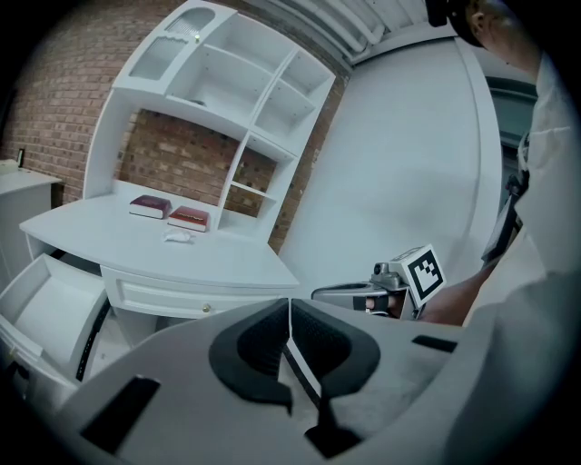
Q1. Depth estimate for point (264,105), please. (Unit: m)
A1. ~0.665 metres.

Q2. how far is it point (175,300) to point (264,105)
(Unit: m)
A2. ~1.058 metres.

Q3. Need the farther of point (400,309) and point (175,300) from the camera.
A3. Point (175,300).

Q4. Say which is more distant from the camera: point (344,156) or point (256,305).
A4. Point (344,156).

